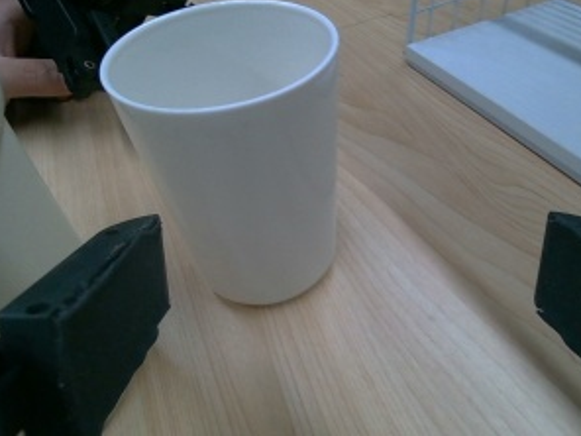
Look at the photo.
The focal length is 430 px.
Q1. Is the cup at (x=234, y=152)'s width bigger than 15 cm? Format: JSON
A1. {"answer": false}

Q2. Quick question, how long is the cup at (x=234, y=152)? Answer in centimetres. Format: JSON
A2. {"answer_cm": 11.7}

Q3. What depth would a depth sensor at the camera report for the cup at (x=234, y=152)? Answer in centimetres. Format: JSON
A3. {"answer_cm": 12.3}

